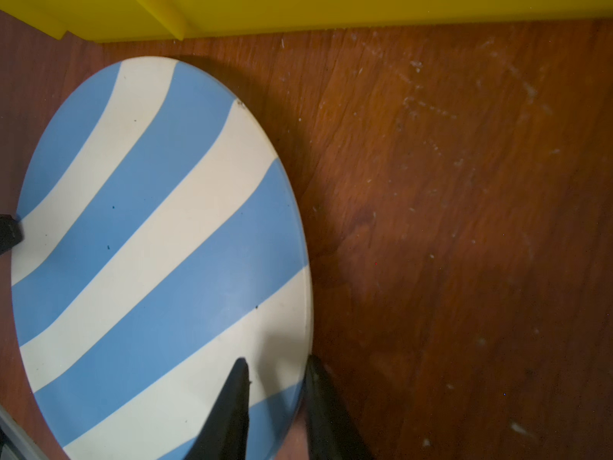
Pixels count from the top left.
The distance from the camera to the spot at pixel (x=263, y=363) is 10 centimeters.
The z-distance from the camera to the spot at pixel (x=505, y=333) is 9 centimeters.
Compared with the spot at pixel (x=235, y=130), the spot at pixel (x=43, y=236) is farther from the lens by 5 centimeters.
